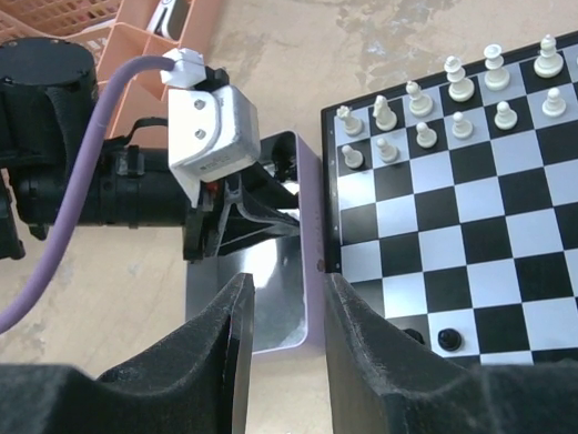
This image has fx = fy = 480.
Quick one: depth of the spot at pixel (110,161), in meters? 0.320
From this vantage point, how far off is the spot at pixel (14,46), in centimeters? 26.6
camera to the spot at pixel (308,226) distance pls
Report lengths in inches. 15.6
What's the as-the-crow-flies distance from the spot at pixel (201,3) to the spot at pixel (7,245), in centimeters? 41.3
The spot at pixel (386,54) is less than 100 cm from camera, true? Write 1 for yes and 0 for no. 1
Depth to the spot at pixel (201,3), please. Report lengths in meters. 0.593
